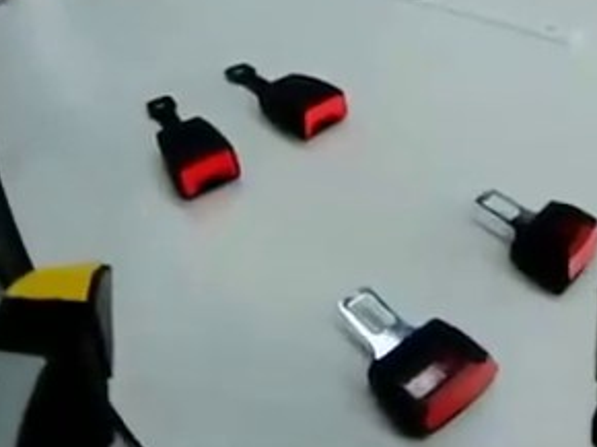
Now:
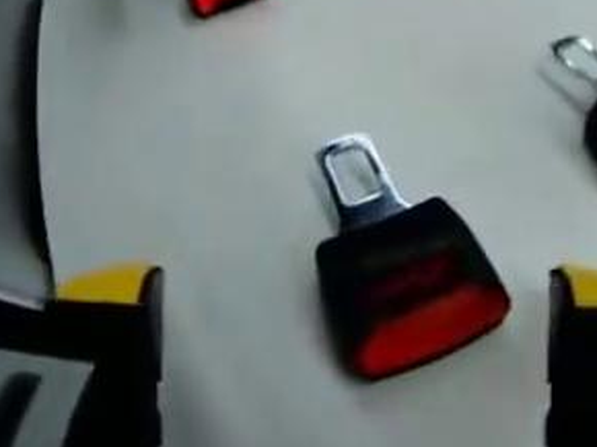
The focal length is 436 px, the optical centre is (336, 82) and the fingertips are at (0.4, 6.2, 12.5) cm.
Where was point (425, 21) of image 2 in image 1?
[374, 189]
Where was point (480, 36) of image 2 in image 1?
[419, 195]
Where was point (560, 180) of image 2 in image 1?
[500, 288]
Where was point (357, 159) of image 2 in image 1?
[369, 302]
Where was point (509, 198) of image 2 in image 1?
[470, 307]
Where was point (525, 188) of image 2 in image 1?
[478, 298]
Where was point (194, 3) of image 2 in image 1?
[180, 187]
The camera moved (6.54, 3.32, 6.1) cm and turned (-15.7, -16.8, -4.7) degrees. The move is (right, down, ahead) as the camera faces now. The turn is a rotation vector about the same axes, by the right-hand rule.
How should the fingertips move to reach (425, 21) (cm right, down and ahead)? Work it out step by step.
In image 1: (374, 189)
Lens distortion: small
With the camera's turn undone = (374, 189) rotated by (15.7, 16.8, 4.7) degrees = (503, 78)
Parallax in x = 503 - 425 = 78 px
Pixels from centre = 503 - 336 = 167 px
Depth = (focal length × move right - pixels from centre × move ahead) / parallax = (436 × 6.54 - 167 × 6.1) / 78 = (2851.44 - 1018.7) / 78 = 1832.74 / 78 = 23.5 cm
Right of the camera = (x - centre x) × depth / focal length = (425 - 336) × 23.5 / 436 = 4.8 cm
Down from the camera = (y - centre y) × depth / focal length = (21 - 82) × 23.5 / 436 = -3.3 cm
From the fingertips = (right, down, depth) - fingertips = (4.8, -3.3, 23.5) - (0.4, 6.2, 12.5) = (4.4, -9.5, 11.0) cm
Between the fingers? no
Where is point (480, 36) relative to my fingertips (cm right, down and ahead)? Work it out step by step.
In image 1: (419, 195)
Lens distortion: small
With the camera's turn undone = (419, 195) rotated by (15.7, 16.8, 4.7) degrees = (553, 90)
Parallax in x = 553 - 480 = 73 px
Pixels from centre = 553 - 336 = 217 px
Depth = (focal length × move right - pixels from centre × move ahead) / parallax = (436 × 6.54 - 217 × 6.1) / 73 = (2851.44 - 1323.7) / 73 = 1527.74 / 73 = 20.9 cm
Right of the camera ≈ 7.3 cm
Down from the camera ≈ -2.3 cm
From the fingertips = (right, down, depth) - fingertips = (7.3, -2.3, 20.9) - (0.4, 6.2, 12.5) = (6.9, -8.5, 8.4) cm
Between the fingers? no
